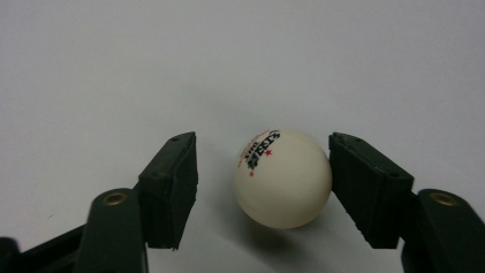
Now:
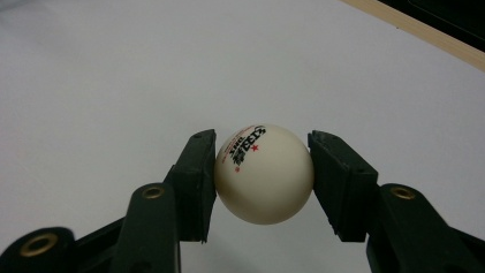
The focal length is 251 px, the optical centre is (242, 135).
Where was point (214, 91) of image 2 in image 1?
[170, 28]
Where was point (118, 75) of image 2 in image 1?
[36, 21]
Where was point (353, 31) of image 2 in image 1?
out of view
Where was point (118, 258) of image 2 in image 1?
on the gripper
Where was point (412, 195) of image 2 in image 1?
on the gripper
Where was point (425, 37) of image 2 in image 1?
out of view
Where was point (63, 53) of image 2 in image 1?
out of view
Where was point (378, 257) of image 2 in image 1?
on the gripper
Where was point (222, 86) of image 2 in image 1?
[181, 21]
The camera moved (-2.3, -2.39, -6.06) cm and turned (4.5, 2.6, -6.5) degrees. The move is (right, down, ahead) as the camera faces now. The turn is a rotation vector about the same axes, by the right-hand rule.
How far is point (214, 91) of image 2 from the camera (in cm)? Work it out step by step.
In image 1: (170, 28)
Lens distortion: small
With the camera's turn undone = (170, 28) rotated by (-4.5, -2.6, 6.5) degrees = (171, 41)
Disparity in y = 41 - 91 = -50 px
Pixels from centre = 41 - 135 = -94 px
Depth = (focal length · move down - pixels from centre · move ahead) / disparity = (251 · (-2.39) - (-94) · (-6.06)) / (-50) = (-599.89 - 569.64) / (-50) = -1169.53 / (-50) = 23.4 cm
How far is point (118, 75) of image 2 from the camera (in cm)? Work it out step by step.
In image 1: (36, 21)
Lens distortion: small
With the camera's turn undone = (36, 21) rotated by (-4.5, -2.6, 6.5) degrees = (38, 17)
Disparity in x = 38 - 118 = -80 px
Pixels from centre = 38 - 242 = -204 px
Depth = (focal length · move right - pixels from centre · move ahead) / disparity = (251 · (-2.3) - (-204) · (-6.06)) / (-80) = (-577.3 - 1236.24) / (-80) = -1813.54 / (-80) = 22.7 cm
